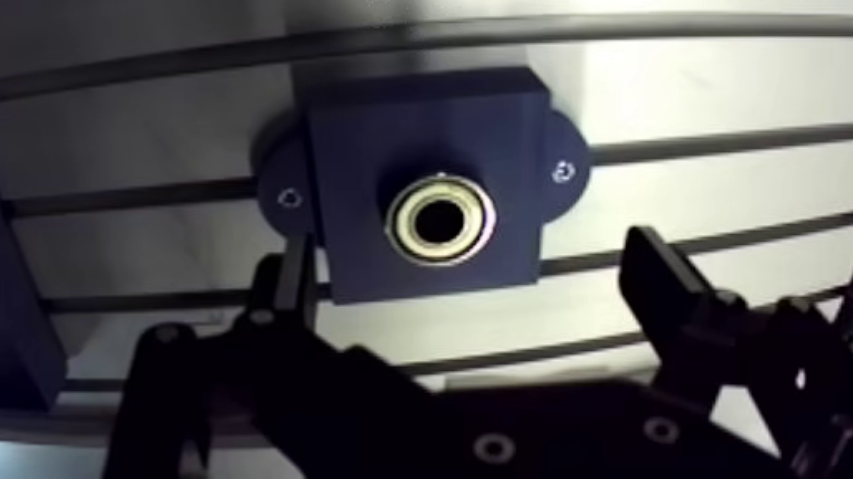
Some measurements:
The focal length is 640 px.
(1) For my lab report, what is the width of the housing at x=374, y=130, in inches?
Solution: 3
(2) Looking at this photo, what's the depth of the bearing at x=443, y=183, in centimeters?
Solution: 19
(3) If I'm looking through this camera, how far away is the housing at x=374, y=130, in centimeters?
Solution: 19
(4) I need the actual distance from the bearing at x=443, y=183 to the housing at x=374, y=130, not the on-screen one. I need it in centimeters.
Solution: 3
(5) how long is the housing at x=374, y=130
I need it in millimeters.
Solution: 118
